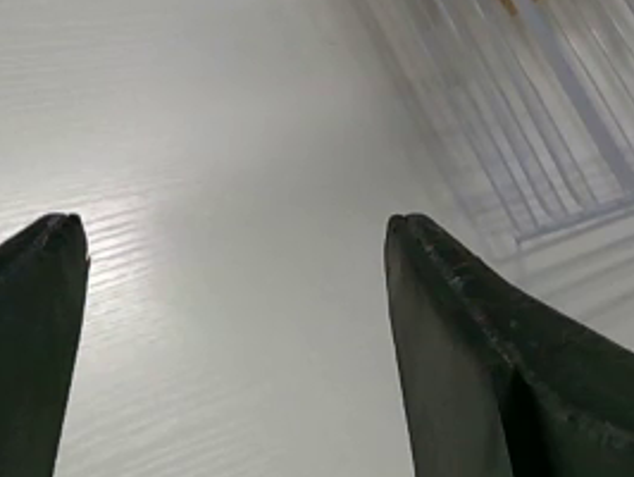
Q: I want to know how far the point at (358, 387) is from the camera. Give it in cm. Number only.
A: 46.7
Q: Any idea how far the point at (620, 103) is from the point at (358, 387)? Give it in cm. Number only.
A: 33.4
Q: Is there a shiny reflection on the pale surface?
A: Yes, a bright patch of reflected light shows on the left side of the surface.
Q: please estimate depth for the point at (611, 347)
Give it in cm. Number only.
A: 9.4
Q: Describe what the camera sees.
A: Two dark gripper fingers reach in from the lower left and lower right over a pale, whitish surface. A clear, see-through object with straight ridges or bars sits in the upper right corner. Light reflects off the surface near the left side.
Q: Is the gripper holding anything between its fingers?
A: No, nothing is held.
Q: depth of the point at (620, 103)
Give it in cm. Number only.
A: 67.5
